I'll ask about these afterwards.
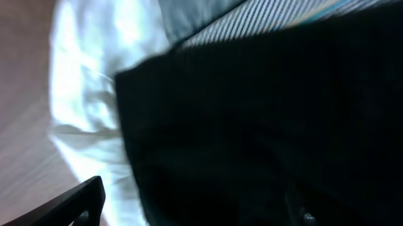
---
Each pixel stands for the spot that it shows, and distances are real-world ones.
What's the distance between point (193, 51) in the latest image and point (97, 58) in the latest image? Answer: 6.1 cm.
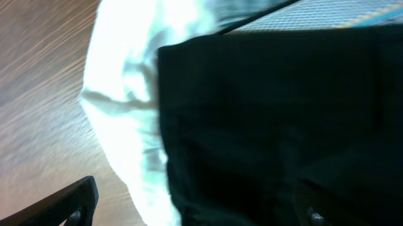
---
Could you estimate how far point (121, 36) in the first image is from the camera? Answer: 11.8 cm.
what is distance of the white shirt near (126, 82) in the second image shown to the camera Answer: 13.5 cm.
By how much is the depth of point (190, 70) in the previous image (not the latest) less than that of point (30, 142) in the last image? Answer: 7.1 cm.
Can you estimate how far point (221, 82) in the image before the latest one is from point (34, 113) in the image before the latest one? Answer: 14.8 cm.
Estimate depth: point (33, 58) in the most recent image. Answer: 16.1 cm.
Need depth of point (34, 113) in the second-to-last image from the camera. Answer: 15.6 cm.
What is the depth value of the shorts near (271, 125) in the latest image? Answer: 11.4 cm.
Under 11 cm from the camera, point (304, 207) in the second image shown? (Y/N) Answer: Y.
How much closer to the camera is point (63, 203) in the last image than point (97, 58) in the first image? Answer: 5.3 cm.
